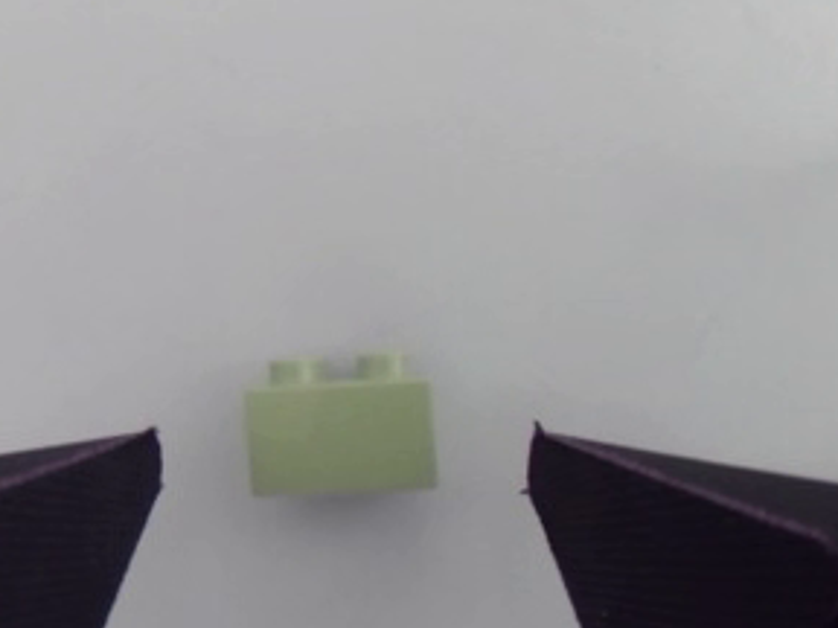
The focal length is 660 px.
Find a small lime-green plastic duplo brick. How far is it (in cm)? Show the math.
Location: (341, 431)
Endpoints: (249, 433), (432, 420)
Apparent size = sqrt((432 - 249)^2 + (433 - 420)^2) = 183 px
Actual size ≈ 3.0 cm
Distance = focal length * actual size / apparent size = 660 * 3.0 / 183 = 10.8 cm
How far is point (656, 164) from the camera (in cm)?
13.8
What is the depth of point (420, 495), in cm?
13.5
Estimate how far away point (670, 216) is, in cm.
13.7
